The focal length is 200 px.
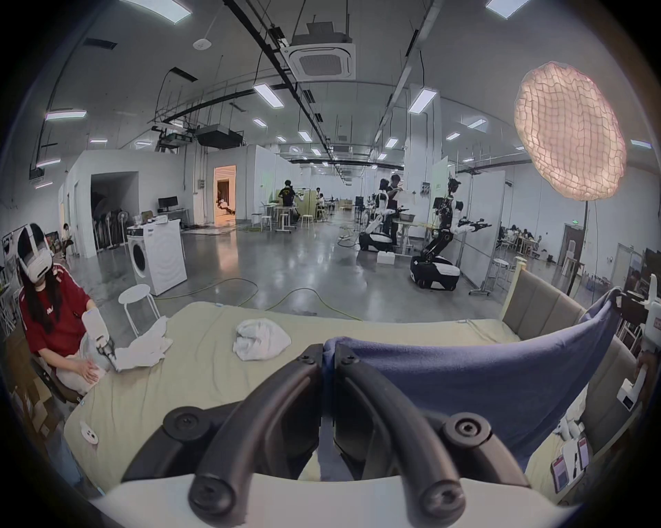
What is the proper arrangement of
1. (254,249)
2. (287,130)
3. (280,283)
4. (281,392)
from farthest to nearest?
(287,130) → (254,249) → (280,283) → (281,392)

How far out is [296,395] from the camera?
67 mm

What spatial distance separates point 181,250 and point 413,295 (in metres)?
3.011

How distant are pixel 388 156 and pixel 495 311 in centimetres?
606.9

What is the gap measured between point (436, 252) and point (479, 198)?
1.258 m

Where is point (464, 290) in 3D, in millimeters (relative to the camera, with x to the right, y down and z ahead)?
(1973, 379, 2430)

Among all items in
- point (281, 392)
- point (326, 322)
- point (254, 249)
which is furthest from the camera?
point (254, 249)

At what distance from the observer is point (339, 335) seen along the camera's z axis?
86.1 centimetres

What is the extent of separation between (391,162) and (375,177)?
0.910 m

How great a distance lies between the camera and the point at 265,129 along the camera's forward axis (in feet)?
18.592

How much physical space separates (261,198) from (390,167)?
455.6 centimetres

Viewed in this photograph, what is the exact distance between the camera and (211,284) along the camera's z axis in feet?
7.277

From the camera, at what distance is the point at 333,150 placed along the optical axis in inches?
247.38

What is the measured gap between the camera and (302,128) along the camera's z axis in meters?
5.860

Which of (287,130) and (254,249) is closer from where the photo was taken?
(254,249)

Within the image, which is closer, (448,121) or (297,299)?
(297,299)

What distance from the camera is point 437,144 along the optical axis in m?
4.558

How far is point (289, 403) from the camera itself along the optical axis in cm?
6.1

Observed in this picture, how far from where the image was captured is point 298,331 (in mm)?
866

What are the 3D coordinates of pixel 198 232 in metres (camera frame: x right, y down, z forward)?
(-4.108, -0.987, 5.107)

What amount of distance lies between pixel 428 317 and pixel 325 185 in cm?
582.5

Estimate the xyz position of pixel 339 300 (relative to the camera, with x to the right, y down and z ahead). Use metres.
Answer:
(0.090, 0.394, 2.110)

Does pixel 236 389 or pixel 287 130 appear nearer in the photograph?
pixel 236 389
